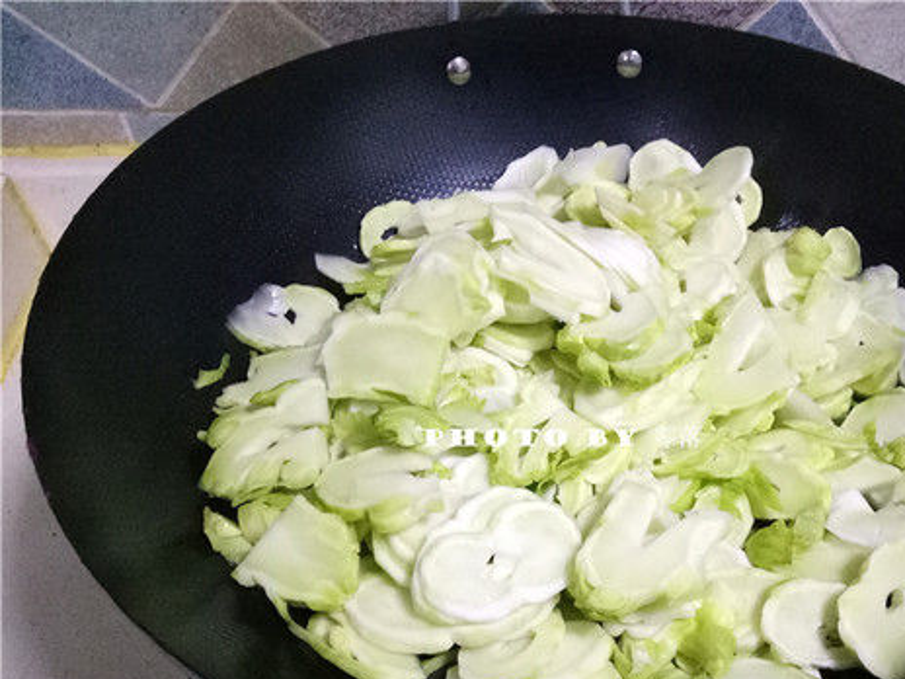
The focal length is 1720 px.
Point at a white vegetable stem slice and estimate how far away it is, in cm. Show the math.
Pixel: (496, 557)
Edge pixels: (412, 594), (574, 521)
Size in pixels = √((574 - 412)² + (594 - 521)²) = 178 px
True size ≈ 4.9 cm
Distance = focal length · true size / size in pixels = 1720 · 4.9 / 178 = 47.3 cm
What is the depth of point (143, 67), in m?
0.634
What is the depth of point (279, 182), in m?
0.572
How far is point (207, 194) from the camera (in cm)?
55.4
